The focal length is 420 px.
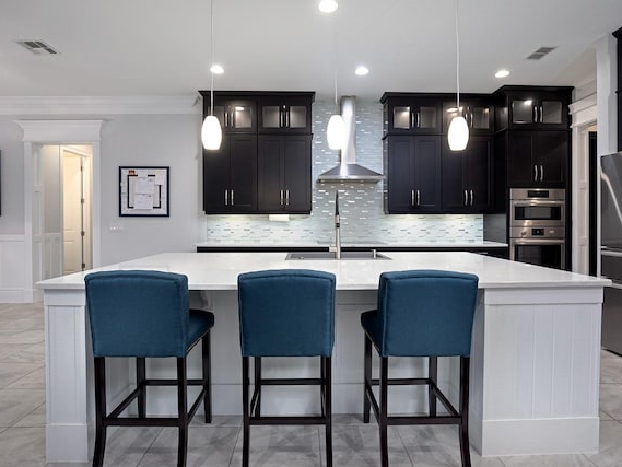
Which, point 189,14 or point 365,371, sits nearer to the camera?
point 365,371

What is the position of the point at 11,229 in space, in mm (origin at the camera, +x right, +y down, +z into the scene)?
(-3957, -58, 5613)

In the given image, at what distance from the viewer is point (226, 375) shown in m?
2.44

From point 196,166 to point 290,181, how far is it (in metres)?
1.27

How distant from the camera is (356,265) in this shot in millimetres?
2568

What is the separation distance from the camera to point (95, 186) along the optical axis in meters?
5.38

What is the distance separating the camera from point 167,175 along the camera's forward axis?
17.7ft

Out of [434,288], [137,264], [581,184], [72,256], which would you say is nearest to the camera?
[434,288]

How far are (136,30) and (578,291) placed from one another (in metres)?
3.68

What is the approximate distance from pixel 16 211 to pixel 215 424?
16.0 ft

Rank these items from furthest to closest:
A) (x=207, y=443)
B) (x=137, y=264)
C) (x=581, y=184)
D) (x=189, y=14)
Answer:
(x=581, y=184) > (x=189, y=14) > (x=137, y=264) > (x=207, y=443)

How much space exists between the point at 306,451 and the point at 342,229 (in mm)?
3660

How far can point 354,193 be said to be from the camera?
5.49 m

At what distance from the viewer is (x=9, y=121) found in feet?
18.1

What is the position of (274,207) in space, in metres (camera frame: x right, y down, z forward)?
(-0.44, -0.32, 5.12)

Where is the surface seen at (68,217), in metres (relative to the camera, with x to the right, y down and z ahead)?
(-4.44, -0.30, 7.75)

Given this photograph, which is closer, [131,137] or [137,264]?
[137,264]

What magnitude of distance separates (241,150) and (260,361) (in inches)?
134

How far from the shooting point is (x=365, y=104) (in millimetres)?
5441

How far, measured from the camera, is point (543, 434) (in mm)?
2030

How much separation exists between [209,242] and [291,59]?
252 centimetres

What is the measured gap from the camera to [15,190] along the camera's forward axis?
559cm

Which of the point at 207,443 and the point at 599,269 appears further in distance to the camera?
the point at 599,269
